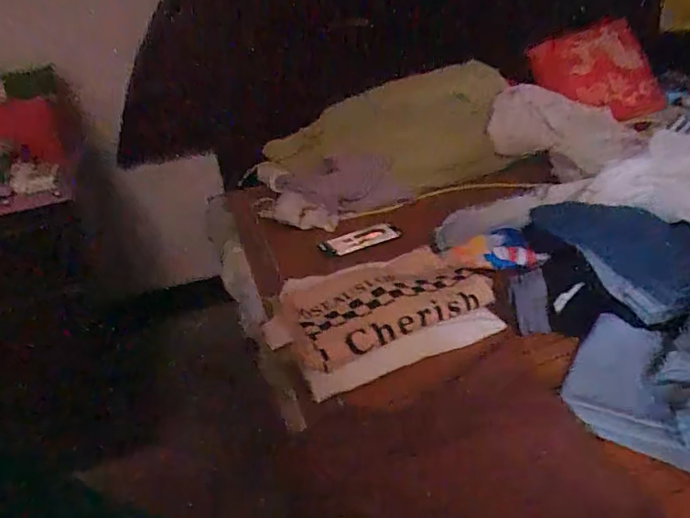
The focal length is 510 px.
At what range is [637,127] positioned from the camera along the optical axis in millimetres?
1461

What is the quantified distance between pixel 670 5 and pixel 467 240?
100.4 cm

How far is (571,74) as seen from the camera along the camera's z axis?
56.03 inches

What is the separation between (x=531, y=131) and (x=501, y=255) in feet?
1.982

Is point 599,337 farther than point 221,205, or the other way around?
point 221,205

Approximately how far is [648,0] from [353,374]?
130.7 centimetres

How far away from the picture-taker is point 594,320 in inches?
26.29

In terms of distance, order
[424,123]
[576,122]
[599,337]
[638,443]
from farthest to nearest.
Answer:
[424,123]
[576,122]
[599,337]
[638,443]

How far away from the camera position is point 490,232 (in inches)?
33.43

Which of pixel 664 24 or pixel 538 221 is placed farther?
pixel 664 24

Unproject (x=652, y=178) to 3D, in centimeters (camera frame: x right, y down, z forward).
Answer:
(47.0, -12.4, 77.9)

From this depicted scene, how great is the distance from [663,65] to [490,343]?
1.246 meters

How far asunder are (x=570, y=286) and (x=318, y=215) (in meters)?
0.560

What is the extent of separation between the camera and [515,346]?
684 mm

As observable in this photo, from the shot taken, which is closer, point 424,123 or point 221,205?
point 221,205

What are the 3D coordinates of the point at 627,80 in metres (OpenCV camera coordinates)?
(0.818, -0.516, 1.473)

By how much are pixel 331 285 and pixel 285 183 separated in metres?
0.514

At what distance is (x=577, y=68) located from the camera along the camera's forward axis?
4.592 feet

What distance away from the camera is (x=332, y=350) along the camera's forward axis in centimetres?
67.1

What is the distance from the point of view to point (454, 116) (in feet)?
4.449

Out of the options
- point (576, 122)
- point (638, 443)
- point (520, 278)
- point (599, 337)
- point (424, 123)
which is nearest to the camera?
point (638, 443)

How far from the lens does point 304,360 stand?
2.238ft

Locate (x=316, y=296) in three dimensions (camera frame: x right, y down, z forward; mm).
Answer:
(-42, 56, 749)
